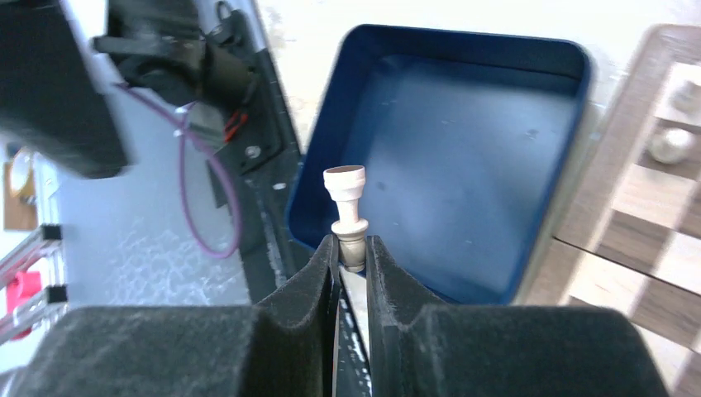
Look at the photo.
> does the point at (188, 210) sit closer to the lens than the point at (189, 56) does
nope
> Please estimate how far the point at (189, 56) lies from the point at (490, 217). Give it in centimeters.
28.5
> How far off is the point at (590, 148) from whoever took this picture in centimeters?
22.9
